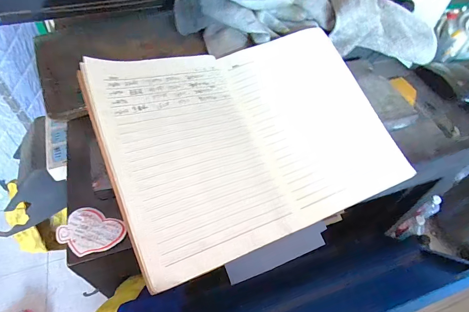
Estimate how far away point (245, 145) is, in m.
0.34
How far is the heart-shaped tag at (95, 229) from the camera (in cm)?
31.5
